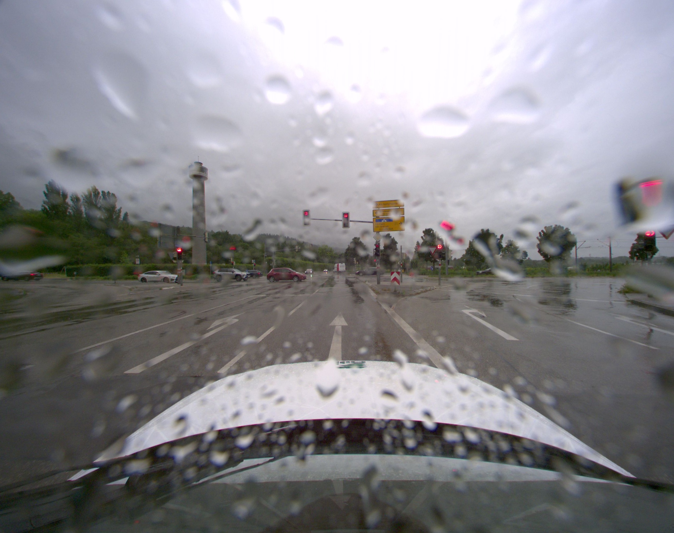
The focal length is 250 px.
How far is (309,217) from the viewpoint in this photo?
69.9 feet

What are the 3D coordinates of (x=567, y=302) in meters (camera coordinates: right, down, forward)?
(9.70, 1.59, 10.82)

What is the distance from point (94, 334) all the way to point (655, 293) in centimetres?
2463

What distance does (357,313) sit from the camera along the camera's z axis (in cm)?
813

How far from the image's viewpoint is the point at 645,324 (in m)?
6.81

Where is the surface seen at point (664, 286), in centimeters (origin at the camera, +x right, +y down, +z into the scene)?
(2007, 130, 1569)

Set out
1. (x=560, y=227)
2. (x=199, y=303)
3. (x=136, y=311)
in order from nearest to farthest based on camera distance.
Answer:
(x=136, y=311) → (x=199, y=303) → (x=560, y=227)

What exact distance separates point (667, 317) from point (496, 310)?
4.81 m

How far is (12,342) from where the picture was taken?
18.5ft

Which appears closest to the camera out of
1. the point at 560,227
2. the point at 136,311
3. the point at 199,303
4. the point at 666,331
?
the point at 666,331

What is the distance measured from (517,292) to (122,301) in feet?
71.6

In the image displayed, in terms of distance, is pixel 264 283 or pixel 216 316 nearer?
pixel 216 316

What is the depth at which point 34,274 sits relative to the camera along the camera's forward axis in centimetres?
4167

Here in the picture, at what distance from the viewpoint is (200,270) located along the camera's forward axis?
5690 cm

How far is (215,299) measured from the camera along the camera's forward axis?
498 inches

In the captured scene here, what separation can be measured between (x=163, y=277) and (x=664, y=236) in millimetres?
40494

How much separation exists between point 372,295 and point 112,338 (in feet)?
34.8

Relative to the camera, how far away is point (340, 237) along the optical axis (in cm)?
2152

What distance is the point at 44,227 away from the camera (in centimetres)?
7919

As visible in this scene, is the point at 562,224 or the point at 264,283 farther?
the point at 562,224

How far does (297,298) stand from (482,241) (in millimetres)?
47866

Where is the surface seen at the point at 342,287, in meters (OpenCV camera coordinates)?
(0.08, 1.56, 17.94)
